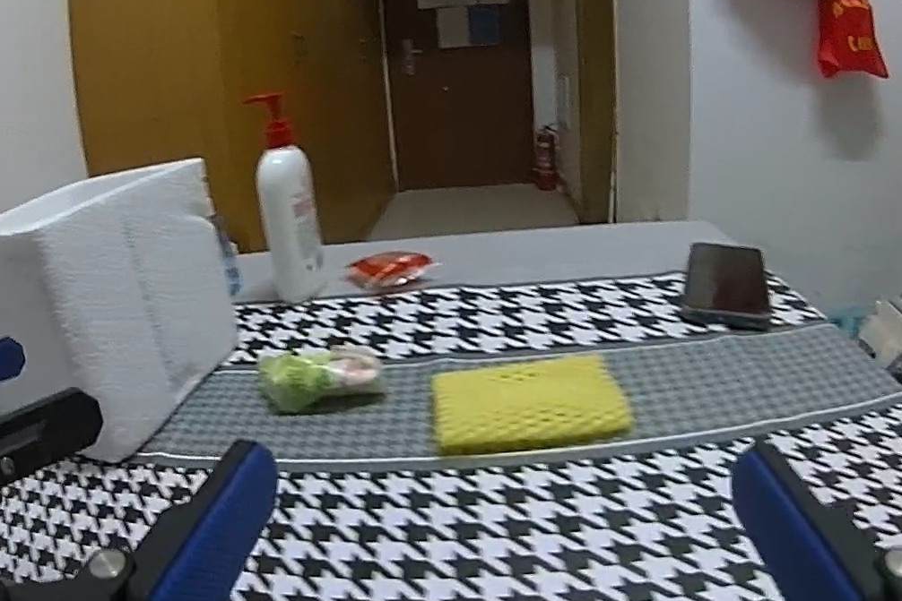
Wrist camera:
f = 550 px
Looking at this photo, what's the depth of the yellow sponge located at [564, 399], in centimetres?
32 centimetres
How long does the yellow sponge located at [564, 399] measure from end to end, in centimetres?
11 centimetres
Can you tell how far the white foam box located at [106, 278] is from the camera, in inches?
11 inches
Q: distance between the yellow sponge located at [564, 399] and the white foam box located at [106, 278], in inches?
11 inches
